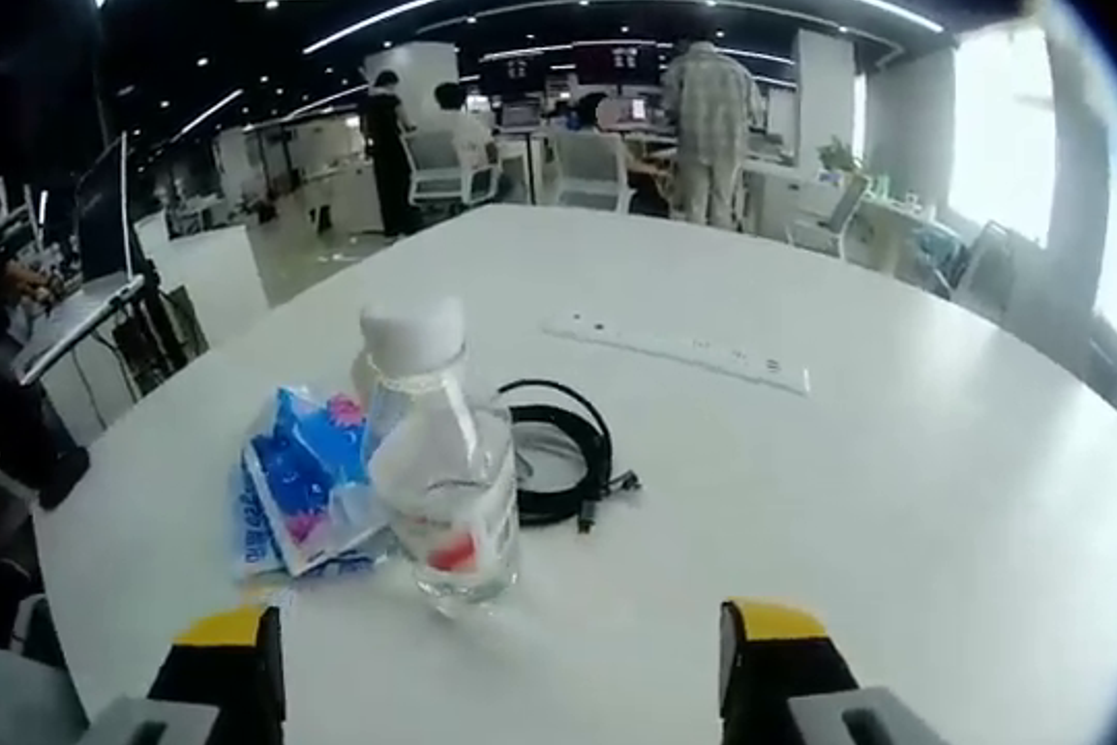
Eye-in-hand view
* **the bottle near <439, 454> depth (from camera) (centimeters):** 15
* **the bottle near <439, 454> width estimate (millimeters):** 56
